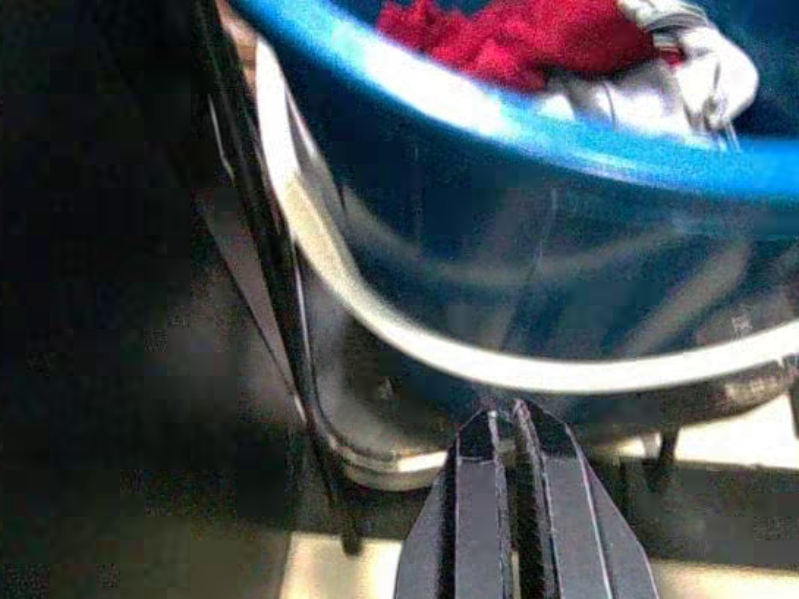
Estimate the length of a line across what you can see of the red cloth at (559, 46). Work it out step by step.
True span ≈ 13.8 cm
Edges: (408, 46), (653, 46)
Apparent span = 653 - 408 = 245 px
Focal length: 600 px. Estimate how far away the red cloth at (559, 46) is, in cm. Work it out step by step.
Distance = focal length · true span / apparent span = 600 · 13.8 / 245 = 33.8 cm
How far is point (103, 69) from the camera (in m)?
0.272
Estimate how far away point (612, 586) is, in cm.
6.9
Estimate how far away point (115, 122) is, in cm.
28.6
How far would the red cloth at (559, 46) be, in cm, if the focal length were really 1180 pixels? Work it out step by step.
Distance = focal length · true span / apparent span = 1180 · 13.8 / 245 = 66.5 cm
